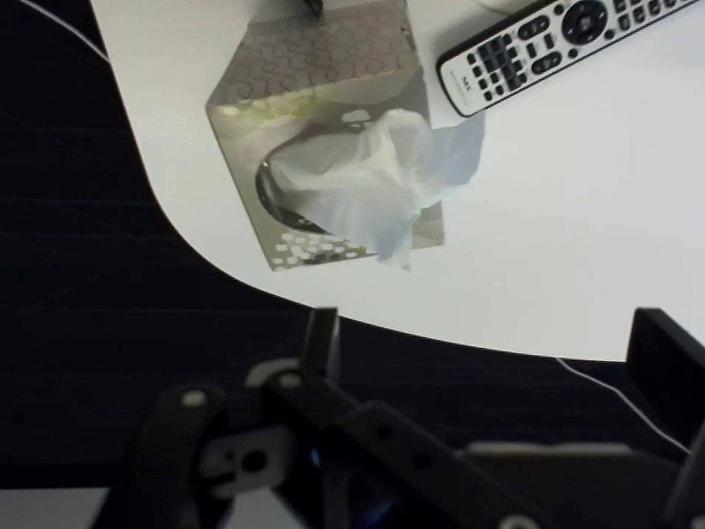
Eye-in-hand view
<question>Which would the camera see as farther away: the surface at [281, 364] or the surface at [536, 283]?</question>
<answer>the surface at [536, 283]</answer>
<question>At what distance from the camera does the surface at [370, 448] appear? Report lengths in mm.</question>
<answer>approximately 86 millimeters</answer>
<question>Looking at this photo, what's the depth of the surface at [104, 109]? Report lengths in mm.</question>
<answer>approximately 1238 millimeters</answer>
